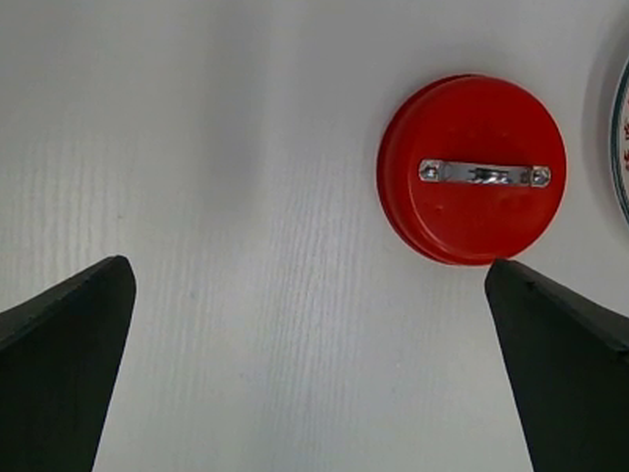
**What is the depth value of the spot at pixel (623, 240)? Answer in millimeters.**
379 mm

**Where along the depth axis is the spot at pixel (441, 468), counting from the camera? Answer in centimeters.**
38.1 cm

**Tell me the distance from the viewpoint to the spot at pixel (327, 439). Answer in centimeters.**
36.4 cm

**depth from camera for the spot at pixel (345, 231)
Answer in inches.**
13.6 in

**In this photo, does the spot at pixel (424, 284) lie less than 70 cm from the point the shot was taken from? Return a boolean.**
true

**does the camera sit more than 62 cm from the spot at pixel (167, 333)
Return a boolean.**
false

